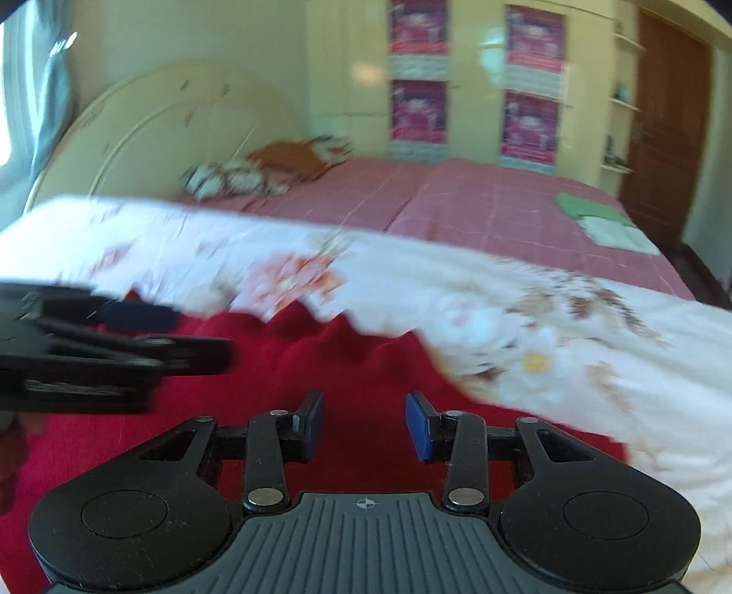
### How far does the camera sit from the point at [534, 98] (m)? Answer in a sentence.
From where the picture was taken, the point at [534, 98] is about 1.651 meters away.

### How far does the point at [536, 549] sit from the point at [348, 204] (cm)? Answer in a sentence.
distance from the point at [348, 204] to the point at [536, 549] is roughly 129.5 centimeters

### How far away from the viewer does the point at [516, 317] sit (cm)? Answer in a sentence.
The point at [516, 317] is at a depth of 25.1 centimeters.

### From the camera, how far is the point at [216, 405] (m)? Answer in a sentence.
The distance between the lens and the point at [216, 405] is 0.170 meters.

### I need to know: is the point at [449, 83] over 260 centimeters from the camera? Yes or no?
no

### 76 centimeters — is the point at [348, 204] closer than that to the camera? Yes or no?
no

